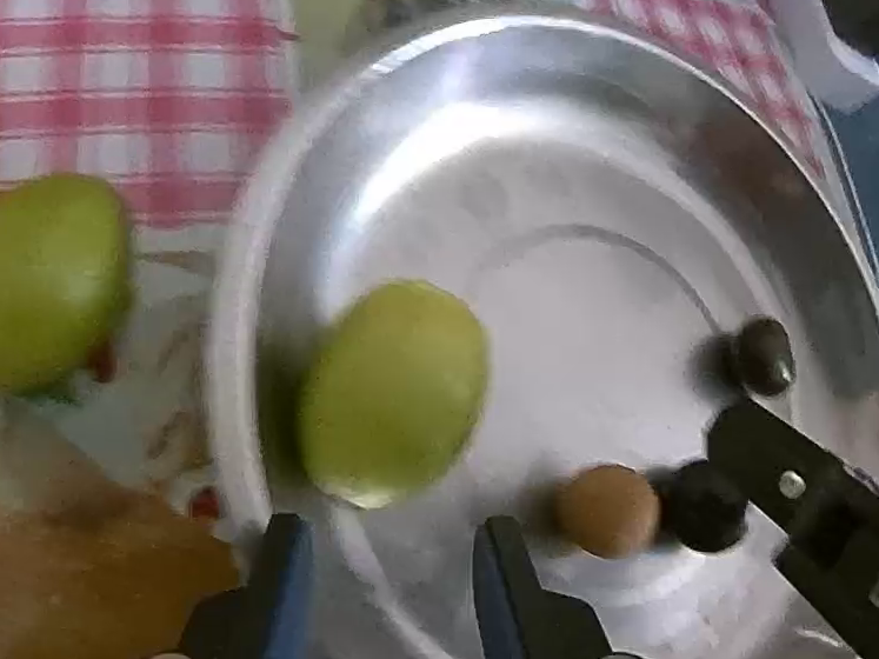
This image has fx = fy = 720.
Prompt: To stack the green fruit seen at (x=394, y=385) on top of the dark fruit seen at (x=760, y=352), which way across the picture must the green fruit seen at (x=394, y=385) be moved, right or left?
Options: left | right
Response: right

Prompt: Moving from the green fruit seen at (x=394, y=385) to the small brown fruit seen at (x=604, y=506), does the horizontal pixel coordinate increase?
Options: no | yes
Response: yes

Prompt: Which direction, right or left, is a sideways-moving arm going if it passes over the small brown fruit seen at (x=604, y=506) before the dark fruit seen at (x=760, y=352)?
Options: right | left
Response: right

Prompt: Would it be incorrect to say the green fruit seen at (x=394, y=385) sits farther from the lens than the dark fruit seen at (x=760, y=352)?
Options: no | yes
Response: yes

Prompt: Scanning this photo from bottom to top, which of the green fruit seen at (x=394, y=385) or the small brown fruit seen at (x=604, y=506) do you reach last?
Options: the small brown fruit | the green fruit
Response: the green fruit

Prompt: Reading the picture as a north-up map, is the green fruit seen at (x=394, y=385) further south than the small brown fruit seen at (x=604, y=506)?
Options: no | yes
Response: no

